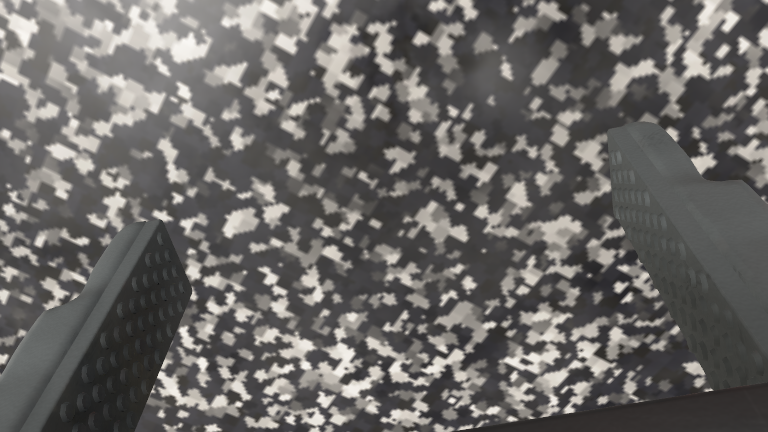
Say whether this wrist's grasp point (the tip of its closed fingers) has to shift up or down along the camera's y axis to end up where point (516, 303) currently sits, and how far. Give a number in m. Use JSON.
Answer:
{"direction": "down", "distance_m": 0.029}

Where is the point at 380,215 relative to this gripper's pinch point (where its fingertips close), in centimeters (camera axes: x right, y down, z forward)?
(-0.2, 0.0, 6.7)

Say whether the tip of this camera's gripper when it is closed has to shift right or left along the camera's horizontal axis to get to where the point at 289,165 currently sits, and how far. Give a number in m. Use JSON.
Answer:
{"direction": "left", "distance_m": 0.029}

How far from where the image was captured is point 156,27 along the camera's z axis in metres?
0.192

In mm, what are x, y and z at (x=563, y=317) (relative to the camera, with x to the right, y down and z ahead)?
(60, 34, 238)

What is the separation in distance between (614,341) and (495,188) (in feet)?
0.242

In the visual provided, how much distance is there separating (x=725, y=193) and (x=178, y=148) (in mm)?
152

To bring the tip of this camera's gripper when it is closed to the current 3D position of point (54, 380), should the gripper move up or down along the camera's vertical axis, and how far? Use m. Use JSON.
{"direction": "down", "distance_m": 0.026}

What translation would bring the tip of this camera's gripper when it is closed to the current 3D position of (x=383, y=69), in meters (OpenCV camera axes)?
(-0.001, -0.040, 0.044)

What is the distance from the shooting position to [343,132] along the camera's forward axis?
0.206 m

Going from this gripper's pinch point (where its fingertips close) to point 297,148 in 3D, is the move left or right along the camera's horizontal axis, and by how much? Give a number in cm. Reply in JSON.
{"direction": "left", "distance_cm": 2.6}

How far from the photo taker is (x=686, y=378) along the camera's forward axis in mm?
251

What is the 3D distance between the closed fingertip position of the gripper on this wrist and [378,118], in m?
0.058

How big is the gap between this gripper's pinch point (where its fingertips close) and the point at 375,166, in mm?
61

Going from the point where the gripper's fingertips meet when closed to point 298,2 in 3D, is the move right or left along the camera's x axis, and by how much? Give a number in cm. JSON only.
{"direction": "left", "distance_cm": 2.3}

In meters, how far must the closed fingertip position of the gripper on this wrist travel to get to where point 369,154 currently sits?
0.060

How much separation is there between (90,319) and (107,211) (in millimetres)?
105

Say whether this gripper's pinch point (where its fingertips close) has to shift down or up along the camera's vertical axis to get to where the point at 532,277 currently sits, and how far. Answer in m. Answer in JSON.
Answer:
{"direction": "down", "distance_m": 0.020}

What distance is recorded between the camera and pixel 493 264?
0.228m

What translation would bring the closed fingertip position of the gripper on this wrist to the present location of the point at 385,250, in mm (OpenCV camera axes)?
(0, 11, 73)
